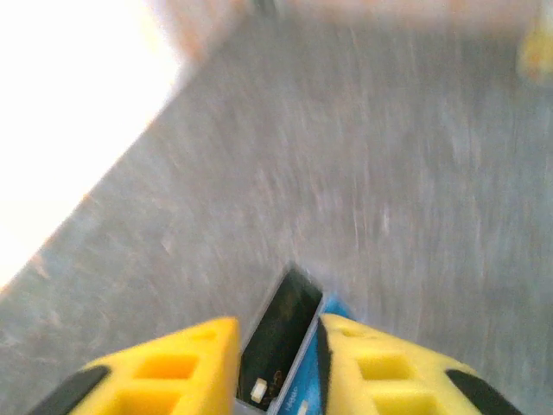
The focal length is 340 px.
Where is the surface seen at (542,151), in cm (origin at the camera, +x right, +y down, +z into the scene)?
(30.4, -6.4, 37.9)

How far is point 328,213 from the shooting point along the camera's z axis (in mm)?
380

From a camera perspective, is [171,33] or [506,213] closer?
[506,213]

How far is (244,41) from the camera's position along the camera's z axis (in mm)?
582

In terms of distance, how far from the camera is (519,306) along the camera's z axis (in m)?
0.300

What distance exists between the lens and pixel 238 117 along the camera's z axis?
0.484 m

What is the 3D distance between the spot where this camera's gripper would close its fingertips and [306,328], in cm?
15.5

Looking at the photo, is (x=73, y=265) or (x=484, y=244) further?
(x=73, y=265)

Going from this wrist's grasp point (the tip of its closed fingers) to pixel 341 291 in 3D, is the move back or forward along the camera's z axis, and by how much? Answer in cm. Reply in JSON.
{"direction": "forward", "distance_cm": 23.8}

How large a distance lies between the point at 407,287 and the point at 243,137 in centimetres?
27.6

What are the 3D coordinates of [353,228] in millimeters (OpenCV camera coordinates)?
(87, 22, 365)

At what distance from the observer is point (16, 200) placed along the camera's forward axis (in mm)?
383

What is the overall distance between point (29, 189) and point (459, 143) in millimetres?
508

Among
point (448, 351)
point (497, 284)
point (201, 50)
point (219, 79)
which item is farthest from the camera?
point (201, 50)

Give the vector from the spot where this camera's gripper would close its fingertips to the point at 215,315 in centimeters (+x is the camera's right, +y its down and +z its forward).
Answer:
(-5.8, 7.2, 24.5)

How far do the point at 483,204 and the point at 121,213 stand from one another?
41.8cm

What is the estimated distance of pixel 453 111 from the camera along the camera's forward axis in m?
0.430

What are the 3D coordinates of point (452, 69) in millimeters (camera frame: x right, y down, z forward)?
(251, -194, 470)

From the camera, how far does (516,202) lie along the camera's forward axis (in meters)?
0.352

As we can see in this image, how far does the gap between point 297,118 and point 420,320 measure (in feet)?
0.961

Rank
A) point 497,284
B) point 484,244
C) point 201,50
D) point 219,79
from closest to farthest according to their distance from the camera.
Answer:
1. point 497,284
2. point 484,244
3. point 219,79
4. point 201,50

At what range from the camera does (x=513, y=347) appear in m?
0.285

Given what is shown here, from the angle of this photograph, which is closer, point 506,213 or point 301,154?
point 506,213

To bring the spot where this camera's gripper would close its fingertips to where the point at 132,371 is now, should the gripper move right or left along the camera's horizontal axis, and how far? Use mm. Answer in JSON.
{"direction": "left", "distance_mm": 28}

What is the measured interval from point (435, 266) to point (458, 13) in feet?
1.413

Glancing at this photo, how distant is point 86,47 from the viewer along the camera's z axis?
400mm

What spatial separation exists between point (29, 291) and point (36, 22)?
29.1 centimetres
